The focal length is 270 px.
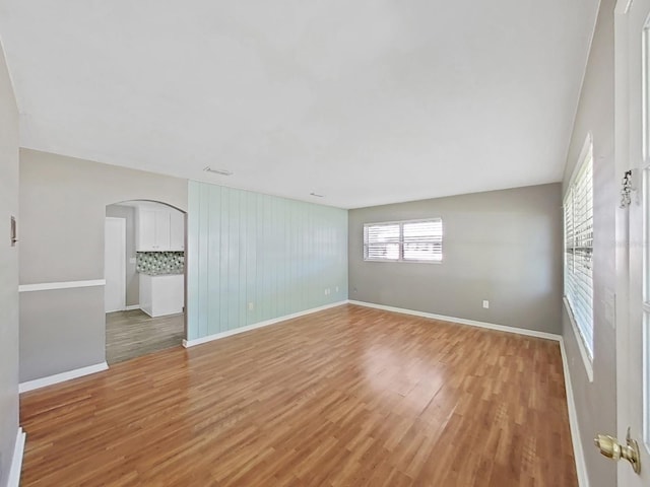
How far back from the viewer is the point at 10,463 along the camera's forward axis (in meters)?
1.52

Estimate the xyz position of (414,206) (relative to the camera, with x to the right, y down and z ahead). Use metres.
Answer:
(1.81, -0.75, 5.38)

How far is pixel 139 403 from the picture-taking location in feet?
7.77

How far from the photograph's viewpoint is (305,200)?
530cm

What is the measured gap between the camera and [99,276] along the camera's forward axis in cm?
303

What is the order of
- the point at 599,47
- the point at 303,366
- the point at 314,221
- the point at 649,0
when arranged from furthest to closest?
1. the point at 314,221
2. the point at 303,366
3. the point at 599,47
4. the point at 649,0

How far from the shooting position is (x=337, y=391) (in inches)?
100

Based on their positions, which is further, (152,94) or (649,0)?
(152,94)

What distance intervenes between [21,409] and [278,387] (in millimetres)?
2178

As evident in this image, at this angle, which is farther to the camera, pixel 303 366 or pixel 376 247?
pixel 376 247

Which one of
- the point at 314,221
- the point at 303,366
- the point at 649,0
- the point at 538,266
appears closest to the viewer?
the point at 649,0

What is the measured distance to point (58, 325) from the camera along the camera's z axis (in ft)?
9.08

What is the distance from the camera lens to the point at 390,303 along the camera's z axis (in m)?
5.68

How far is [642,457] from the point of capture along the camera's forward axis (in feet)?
1.68

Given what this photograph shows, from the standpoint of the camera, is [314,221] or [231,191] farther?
[314,221]

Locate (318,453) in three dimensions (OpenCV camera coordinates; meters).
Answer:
(-0.04, 1.40, 1.78)

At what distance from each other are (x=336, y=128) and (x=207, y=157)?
1.53m

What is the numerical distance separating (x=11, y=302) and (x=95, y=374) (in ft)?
6.13

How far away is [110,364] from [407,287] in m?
4.81

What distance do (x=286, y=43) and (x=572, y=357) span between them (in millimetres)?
3255

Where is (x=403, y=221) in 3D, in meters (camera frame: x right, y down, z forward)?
(1.63, -0.45, 5.53)

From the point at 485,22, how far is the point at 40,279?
13.3 ft

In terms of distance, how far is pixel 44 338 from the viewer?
8.79 feet
